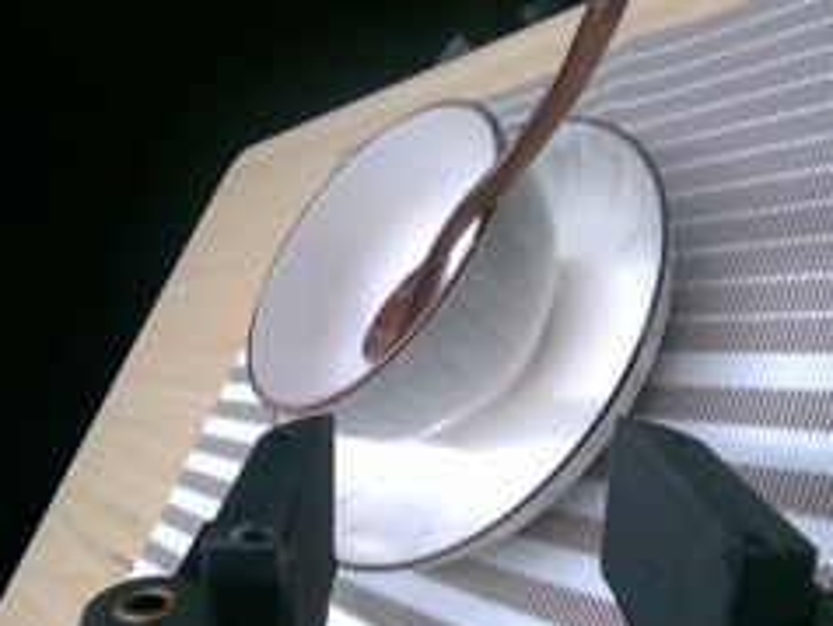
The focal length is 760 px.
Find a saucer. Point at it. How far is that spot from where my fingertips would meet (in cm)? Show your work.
Where the fingertips would meet: at (458, 463), depth ≈ 11.2 cm
Saucer: at (442, 491), depth ≈ 27.0 cm
Ahead = object depth - fingertip depth = 27.0 - 11.2 = 15.8 cm
Right of the fingertips ≈ 0.7 cm
Down from the fingertips ≈ 1.9 cm
Total distance = √(ahead² + right² + down²) = √(15.8² + 0.7² + 1.9²) = 15.9 cm
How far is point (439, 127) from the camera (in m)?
0.26
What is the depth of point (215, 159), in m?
1.25
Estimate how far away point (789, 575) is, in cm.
7.0
